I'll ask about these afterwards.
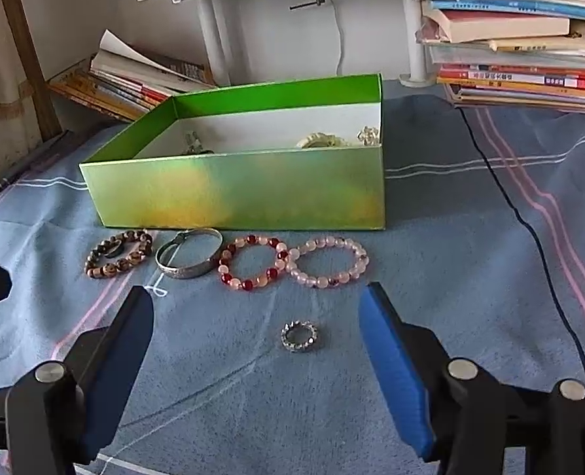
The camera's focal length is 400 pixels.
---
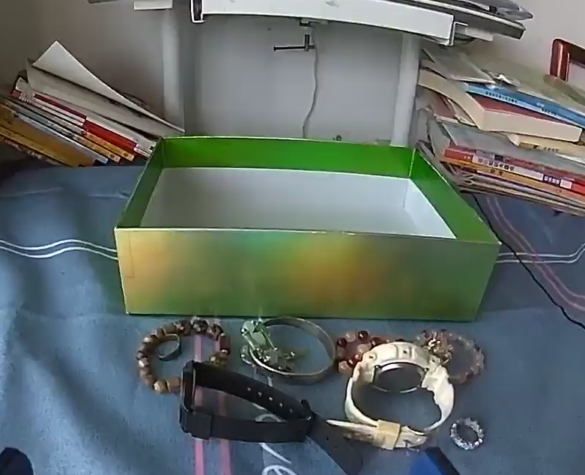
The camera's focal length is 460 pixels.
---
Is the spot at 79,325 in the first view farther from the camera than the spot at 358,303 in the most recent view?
No
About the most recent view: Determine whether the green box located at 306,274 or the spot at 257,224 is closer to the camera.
The green box located at 306,274
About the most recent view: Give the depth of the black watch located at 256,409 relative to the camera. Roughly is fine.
~259 mm
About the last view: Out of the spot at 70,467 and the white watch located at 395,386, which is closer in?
The spot at 70,467
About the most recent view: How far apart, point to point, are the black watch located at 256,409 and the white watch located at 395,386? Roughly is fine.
~90 mm
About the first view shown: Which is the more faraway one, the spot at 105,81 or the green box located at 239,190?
The spot at 105,81
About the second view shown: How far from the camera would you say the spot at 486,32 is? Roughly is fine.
~455 mm
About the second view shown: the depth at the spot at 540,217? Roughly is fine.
~549 mm
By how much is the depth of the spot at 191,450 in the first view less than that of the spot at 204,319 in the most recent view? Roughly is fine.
141 mm
